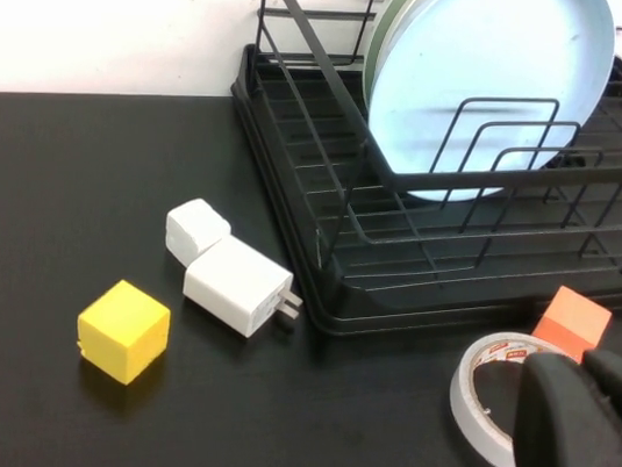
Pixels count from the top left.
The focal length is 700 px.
The depth of the light blue plate @ column 492, row 65 is 559 mm.
Between the spot at pixel column 576, row 166 and the spot at pixel column 127, row 453, the nearer to the camera turns out to be the spot at pixel column 127, row 453.
The distance from the camera to the spot at pixel column 192, row 100 is 662 mm.
The z-distance from the camera to the spot at pixel column 471, row 351 is 459 mm.
The camera is separated from the spot at pixel column 104, row 331 by 400 mm.
Measured from the camera, the spot at pixel column 454, row 241 is 559 mm away.
The spot at pixel column 528, row 103 lies at roughly 581 mm from the camera.
